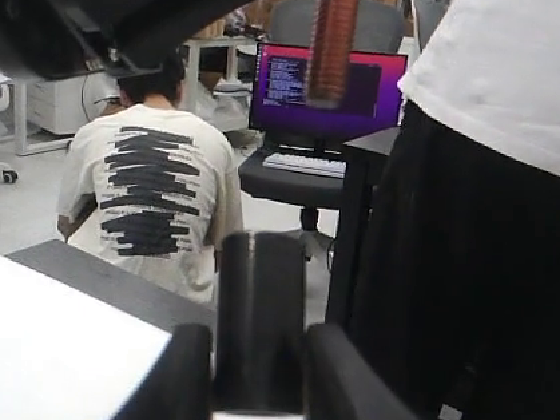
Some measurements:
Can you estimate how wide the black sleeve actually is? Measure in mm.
Roughly 16mm
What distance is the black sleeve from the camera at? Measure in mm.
Roughly 117mm
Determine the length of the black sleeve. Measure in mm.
Roughly 32mm
